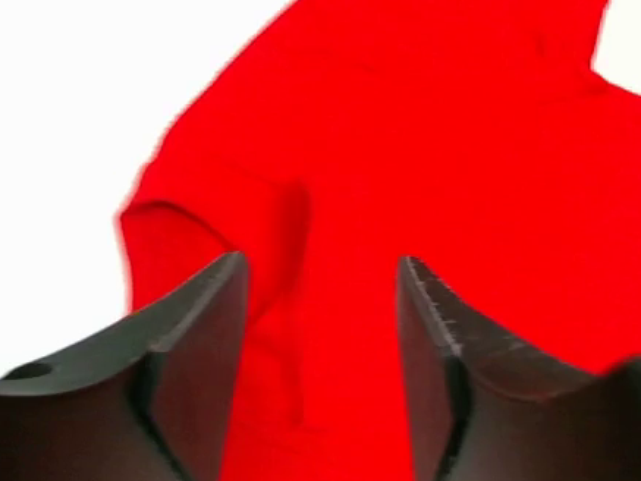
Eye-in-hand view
**Question:** Work out how far point 484,289 is from the camera's viewpoint. No need to be exact. Spell it out.
**Answer:** Thirty-seven centimetres

**Question:** Is the camera closer to point 55,371 than to point 197,159? (Y/N)
**Answer:** Y

**Question:** How far into the scene is point 6,98, counting from the camera? No need to be exact. Spell it out.
**Answer:** Thirty centimetres

**Question:** What distance separates point 78,68 from the camera? No need to be exact. Spell it out.
**Answer:** Thirty-one centimetres

**Question:** Can you tell how far point 181,395 is from the camera? No need to be exact. Spell it out.
**Answer:** Ten centimetres

**Question:** Distance from point 78,68 to point 484,289? No need to be exact. Spell it out.
**Answer:** Twenty-eight centimetres

**Question:** Estimate the true distance between point 197,159 and point 55,371. No need to be exact. Spell it out.
**Answer:** Twenty-six centimetres

